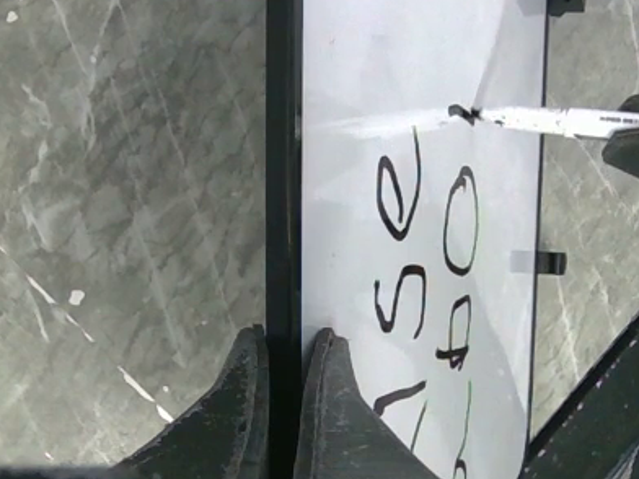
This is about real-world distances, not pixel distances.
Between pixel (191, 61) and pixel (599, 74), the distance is 26 cm.
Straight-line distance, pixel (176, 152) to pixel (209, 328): 9 cm.
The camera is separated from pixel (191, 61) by 33 cm.
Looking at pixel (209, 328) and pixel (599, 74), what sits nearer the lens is pixel (209, 328).
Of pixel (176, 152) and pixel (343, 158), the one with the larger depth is pixel (176, 152).
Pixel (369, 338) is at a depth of 17 cm.
